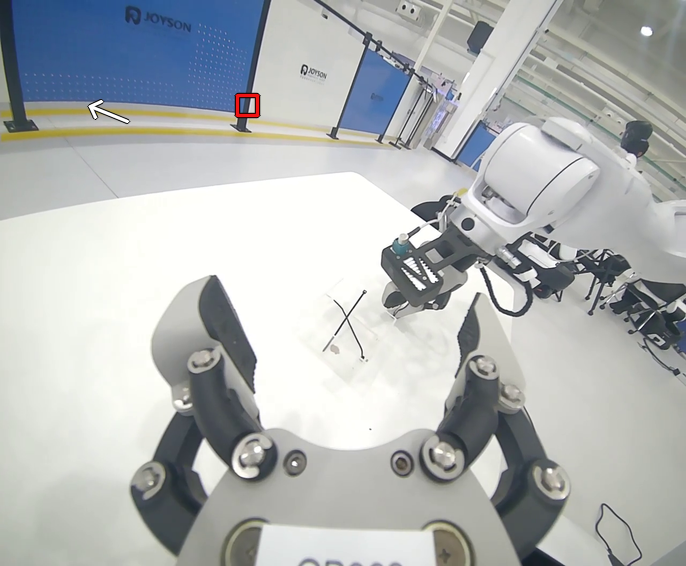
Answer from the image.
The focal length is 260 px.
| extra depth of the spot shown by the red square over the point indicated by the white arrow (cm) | 76 |
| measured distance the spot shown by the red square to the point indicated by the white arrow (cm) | 113 |
